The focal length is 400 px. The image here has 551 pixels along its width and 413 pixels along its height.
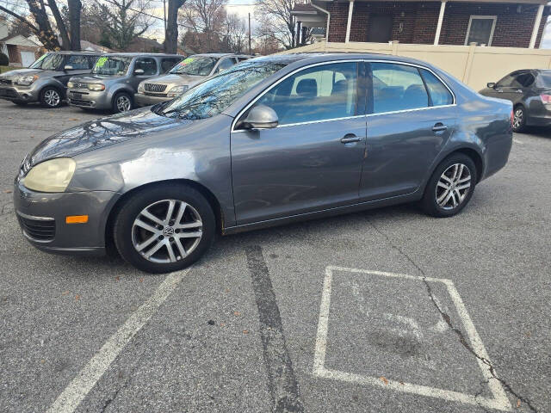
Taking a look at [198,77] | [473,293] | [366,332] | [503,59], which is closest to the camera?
[366,332]

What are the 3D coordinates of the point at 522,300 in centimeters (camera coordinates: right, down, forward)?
(178, 68, 290)

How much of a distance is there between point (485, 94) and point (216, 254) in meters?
11.3

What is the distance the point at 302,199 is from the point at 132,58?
10.2 metres

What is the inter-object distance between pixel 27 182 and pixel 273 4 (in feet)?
184

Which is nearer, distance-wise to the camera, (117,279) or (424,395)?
(424,395)

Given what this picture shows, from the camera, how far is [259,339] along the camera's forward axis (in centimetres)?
242

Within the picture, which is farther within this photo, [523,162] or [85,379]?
[523,162]

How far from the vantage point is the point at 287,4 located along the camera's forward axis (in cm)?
5053

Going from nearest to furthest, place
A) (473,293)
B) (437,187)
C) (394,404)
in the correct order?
1. (394,404)
2. (473,293)
3. (437,187)

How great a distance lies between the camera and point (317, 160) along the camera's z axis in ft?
11.3

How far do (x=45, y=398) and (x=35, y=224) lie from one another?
1.30 meters

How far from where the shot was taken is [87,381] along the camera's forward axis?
2074mm

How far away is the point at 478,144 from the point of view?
170 inches

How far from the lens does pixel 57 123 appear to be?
9844 millimetres

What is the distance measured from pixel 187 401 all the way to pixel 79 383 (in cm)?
58

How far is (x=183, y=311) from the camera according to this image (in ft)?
8.79

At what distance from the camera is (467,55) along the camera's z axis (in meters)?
14.6

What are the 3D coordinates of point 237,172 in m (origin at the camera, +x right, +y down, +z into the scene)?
(-0.30, -0.26, 3.14)

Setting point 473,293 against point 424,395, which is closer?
point 424,395

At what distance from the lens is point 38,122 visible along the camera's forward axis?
986 centimetres

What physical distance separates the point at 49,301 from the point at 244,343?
1412 mm

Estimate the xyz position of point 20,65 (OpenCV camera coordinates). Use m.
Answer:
(-32.66, -18.01, 51.53)
